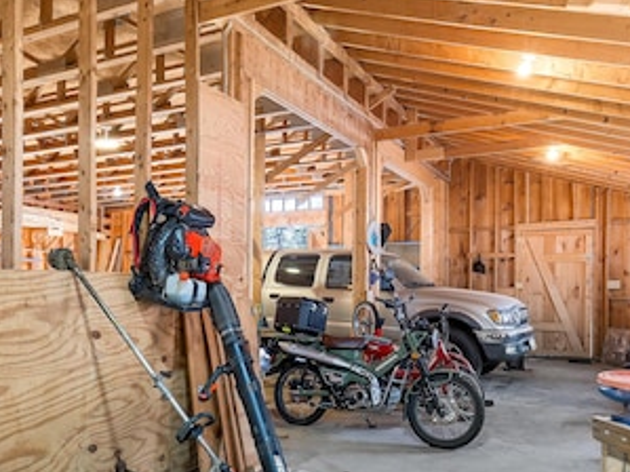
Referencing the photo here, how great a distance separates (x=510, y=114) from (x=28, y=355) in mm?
5425

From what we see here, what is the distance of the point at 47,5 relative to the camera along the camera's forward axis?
4471mm

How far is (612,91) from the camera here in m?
5.21

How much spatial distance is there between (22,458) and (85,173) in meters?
1.46

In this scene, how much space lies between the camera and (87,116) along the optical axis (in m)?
3.13

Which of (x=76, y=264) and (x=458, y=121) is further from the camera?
(x=458, y=121)

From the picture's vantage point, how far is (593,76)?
488 centimetres

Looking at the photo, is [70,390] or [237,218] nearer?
[70,390]

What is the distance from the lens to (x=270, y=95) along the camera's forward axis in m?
4.90

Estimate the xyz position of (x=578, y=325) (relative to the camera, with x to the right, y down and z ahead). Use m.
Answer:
(4.23, 1.49, 9.49)

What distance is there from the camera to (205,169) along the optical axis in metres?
3.92

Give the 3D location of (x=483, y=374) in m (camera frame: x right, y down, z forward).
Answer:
(2.00, 1.67, 6.93)

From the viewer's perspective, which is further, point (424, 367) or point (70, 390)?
point (424, 367)

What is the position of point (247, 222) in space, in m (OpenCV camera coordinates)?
(-0.51, -0.08, 4.39)

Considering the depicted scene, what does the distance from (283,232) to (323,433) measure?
8.60 metres

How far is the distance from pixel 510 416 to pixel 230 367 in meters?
3.59

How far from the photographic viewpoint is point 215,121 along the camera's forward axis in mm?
4048

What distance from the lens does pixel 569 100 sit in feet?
19.1

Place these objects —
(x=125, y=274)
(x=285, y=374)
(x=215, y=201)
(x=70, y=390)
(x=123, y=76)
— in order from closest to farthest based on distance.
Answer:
(x=70, y=390) < (x=125, y=274) < (x=215, y=201) < (x=285, y=374) < (x=123, y=76)

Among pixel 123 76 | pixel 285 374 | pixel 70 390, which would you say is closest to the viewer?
pixel 70 390

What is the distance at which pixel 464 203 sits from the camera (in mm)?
10609

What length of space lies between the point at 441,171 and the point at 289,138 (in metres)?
3.28

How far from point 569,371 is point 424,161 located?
370 cm
